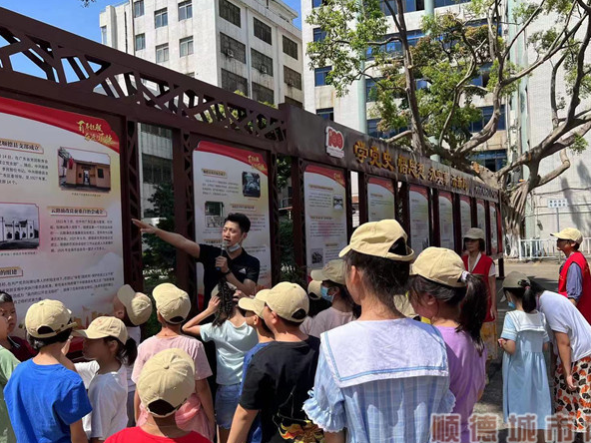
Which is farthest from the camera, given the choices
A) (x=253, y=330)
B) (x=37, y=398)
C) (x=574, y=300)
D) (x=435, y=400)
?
(x=574, y=300)

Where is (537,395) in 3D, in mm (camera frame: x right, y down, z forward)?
(1824, 1313, 3855)

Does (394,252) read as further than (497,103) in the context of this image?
No

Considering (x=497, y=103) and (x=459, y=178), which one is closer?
(x=459, y=178)

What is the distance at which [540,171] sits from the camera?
29873mm

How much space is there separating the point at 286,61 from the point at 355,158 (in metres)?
33.6

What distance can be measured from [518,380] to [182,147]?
11.1 ft

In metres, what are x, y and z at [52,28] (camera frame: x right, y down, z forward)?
(-1.68, -1.33, 3.58)

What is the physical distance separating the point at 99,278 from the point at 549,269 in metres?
20.6

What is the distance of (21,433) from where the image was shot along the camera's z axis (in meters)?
2.29

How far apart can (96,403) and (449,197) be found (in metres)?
10.8

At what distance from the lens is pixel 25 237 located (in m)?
3.33

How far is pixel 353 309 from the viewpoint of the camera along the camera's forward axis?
3.73 m

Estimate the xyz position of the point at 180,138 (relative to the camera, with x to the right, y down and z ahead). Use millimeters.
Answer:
(-1032, -745, 4620)

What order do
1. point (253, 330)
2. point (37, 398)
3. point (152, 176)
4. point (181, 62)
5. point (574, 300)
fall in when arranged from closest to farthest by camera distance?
point (37, 398), point (253, 330), point (574, 300), point (152, 176), point (181, 62)

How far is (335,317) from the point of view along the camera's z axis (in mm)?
3666

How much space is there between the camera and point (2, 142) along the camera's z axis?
3252mm

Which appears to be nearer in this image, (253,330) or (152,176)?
(253,330)

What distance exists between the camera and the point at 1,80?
3218 millimetres

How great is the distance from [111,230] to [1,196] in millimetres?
909

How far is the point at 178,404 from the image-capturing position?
1.77 metres

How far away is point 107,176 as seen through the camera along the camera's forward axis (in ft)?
13.1

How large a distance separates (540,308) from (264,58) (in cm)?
3555
